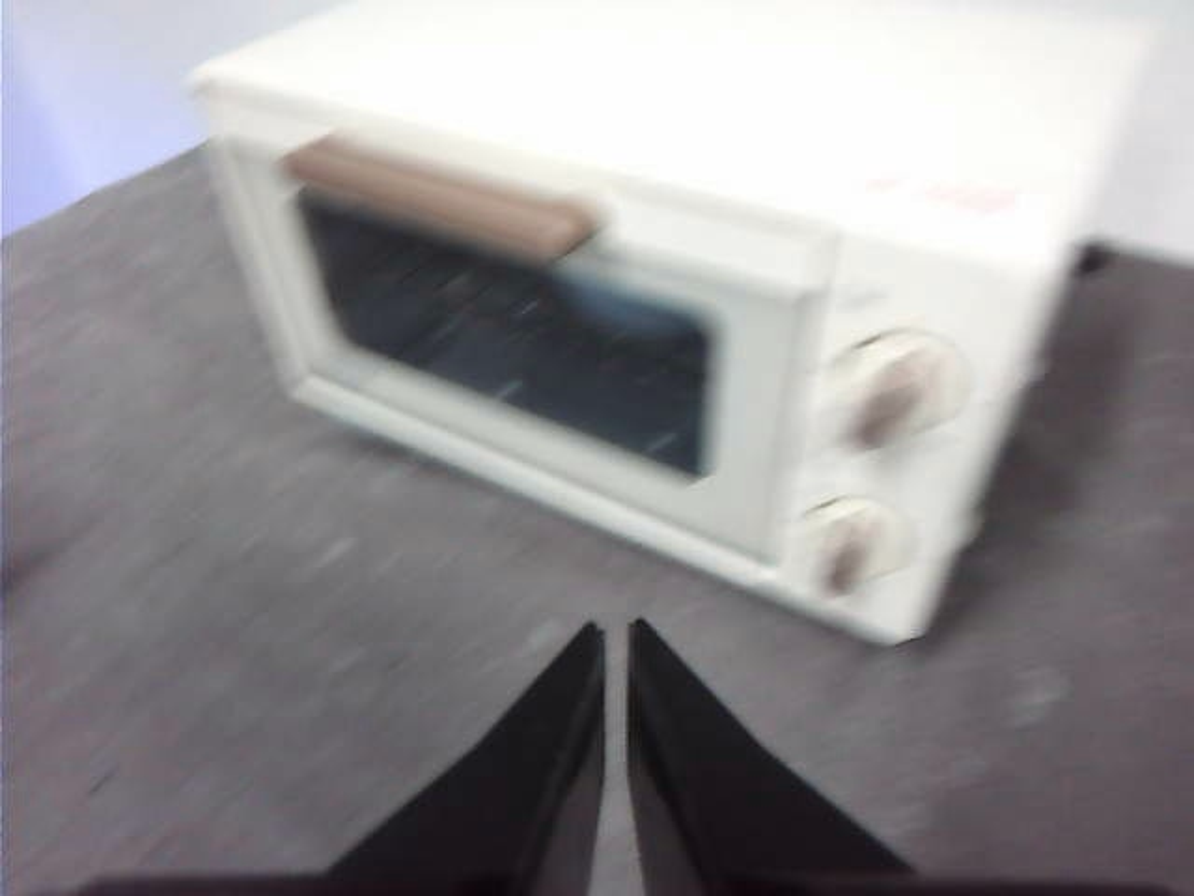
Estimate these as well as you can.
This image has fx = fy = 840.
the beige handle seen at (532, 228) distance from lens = 282 millimetres
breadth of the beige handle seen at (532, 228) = 21 millimetres
